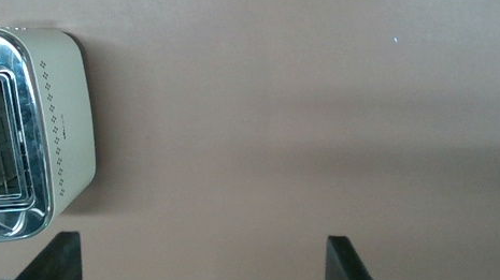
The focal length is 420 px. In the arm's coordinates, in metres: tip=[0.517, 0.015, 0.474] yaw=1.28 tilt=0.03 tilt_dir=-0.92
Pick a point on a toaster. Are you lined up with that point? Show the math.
Toaster: at (15, 79)
Spot straight below the gripper: (229, 107)
Offset right in the picture ≈ -0.231 m
Offset up in the picture ≈ 0.055 m
Picture right, in the arm's axes = (cos(yaw), sin(yaw)) = (cos(1.28), sin(1.28)) = (0.287, 0.958)
Picture up, in the arm's axes = (-sin(yaw), cos(yaw)) = (-0.958, 0.287)
Move = offset right × picture right + offset up × picture up = -0.231 × (0.287, 0.958) + 0.055 × (-0.958, 0.287) = (-0.119, -0.206) m
Target = tip + move = (0.517, 0.015) + (-0.119, -0.206) = (0.398, -0.191) m
Distance to move = √((-0.119)² + (-0.206)²) = 0.238 m
Lined up (within 0.02 m)? 0.238 ≥ 0.02, so no
